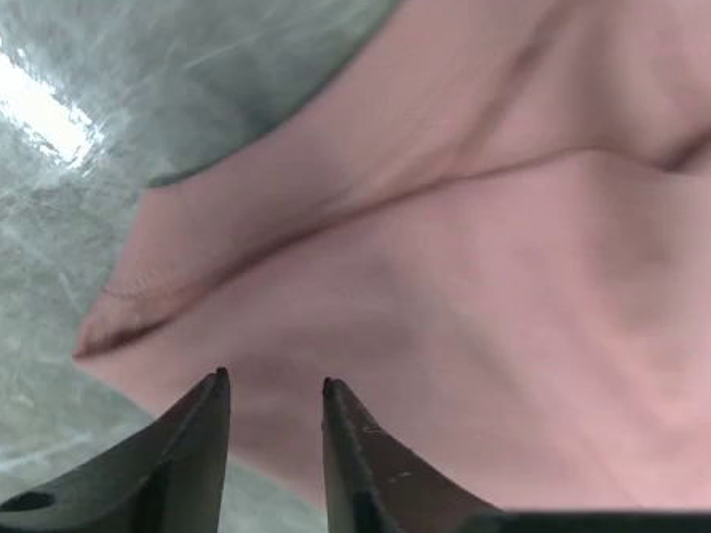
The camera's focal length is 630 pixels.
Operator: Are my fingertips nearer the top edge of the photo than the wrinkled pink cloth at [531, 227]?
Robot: nope
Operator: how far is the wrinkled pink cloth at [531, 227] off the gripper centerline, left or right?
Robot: right by 6 cm
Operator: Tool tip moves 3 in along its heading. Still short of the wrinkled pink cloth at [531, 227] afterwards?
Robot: nope
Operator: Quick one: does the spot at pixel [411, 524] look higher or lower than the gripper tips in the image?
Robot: lower
